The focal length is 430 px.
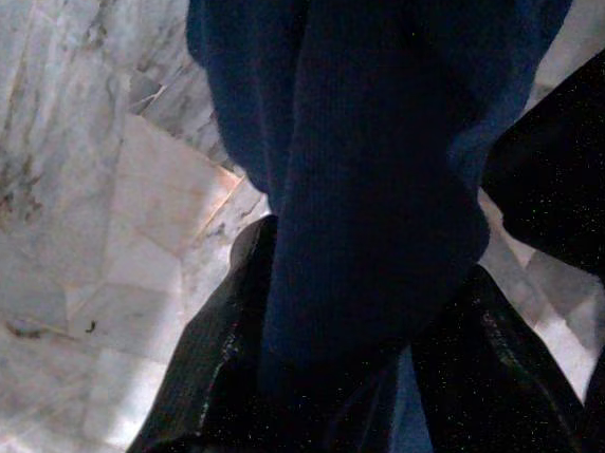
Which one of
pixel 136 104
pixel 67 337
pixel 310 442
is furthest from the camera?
pixel 136 104

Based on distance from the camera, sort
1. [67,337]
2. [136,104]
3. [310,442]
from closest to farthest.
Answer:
1. [310,442]
2. [67,337]
3. [136,104]

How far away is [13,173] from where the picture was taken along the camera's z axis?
3.111 ft

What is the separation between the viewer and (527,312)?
722 millimetres

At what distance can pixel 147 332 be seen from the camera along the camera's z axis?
793 millimetres

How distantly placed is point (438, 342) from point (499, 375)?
0.01 m

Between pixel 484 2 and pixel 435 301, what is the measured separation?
0.05 m

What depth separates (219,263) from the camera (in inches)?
32.11

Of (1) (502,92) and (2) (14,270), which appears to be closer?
(1) (502,92)

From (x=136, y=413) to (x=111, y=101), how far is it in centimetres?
66.7

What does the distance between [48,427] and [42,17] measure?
97.0cm

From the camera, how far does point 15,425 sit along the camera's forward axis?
770 millimetres

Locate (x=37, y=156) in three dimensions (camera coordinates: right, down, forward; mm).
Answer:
(-581, -153, 955)

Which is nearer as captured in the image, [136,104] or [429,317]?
[429,317]

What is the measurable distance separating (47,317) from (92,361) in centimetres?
13.3

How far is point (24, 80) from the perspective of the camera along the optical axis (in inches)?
40.85

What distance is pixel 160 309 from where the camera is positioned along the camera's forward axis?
80.3cm

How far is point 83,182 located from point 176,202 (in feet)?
0.72

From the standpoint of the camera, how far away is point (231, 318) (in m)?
0.06

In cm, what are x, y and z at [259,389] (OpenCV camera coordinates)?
(-0.6, 2.2, 5.8)

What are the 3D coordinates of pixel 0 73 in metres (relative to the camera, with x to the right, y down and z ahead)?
(-0.727, -0.369, 1.055)

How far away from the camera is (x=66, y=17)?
109.5 cm

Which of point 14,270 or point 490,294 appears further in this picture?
point 14,270
